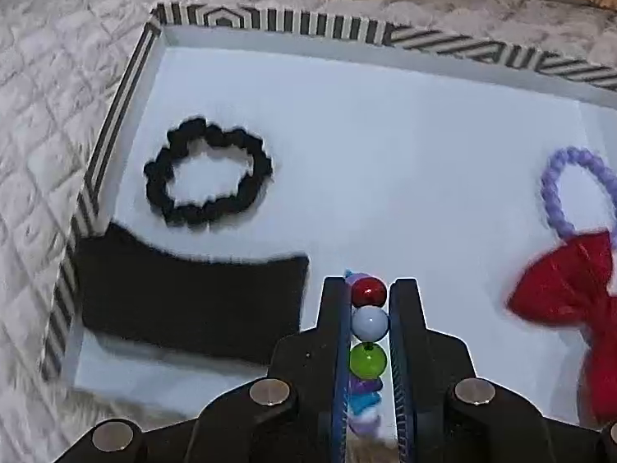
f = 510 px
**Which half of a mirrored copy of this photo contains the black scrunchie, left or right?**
right

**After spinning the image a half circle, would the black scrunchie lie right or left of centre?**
right

